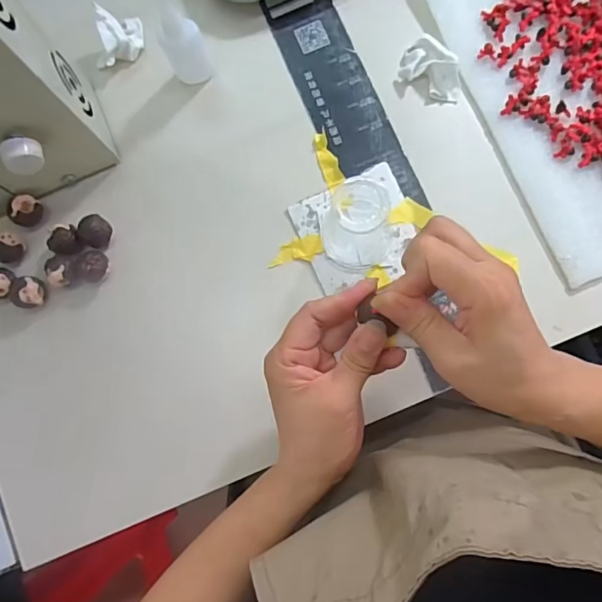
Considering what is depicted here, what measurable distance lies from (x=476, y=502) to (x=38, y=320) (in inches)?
13.87

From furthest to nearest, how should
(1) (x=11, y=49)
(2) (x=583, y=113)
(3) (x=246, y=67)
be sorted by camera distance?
1. (3) (x=246, y=67)
2. (2) (x=583, y=113)
3. (1) (x=11, y=49)

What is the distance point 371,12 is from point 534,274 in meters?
0.26

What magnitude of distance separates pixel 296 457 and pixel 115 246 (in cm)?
23.7

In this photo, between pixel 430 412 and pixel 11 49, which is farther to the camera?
pixel 430 412

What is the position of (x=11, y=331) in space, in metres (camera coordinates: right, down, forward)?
(-0.234, 0.025, 0.392)

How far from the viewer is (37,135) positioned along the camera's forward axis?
363 millimetres

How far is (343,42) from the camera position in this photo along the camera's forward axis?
1.354 feet

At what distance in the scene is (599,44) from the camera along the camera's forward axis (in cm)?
37.6

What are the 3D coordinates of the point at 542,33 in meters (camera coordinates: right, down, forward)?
(0.197, -0.217, 0.385)

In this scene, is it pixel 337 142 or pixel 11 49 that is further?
pixel 337 142

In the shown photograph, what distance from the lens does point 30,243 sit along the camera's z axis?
1.310ft

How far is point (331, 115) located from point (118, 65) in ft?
0.64

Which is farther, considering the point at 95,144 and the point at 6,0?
the point at 95,144

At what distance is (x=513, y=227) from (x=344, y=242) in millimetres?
135

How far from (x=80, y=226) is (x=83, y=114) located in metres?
0.08

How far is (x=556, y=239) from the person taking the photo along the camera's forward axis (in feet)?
1.20

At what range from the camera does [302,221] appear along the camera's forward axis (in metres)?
0.39

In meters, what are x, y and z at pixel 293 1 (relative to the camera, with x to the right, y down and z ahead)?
(-0.006, -0.263, 0.426)

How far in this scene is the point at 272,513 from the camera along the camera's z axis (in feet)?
0.96

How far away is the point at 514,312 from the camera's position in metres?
0.24

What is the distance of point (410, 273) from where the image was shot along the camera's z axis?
248mm

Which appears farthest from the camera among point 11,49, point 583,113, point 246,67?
point 246,67
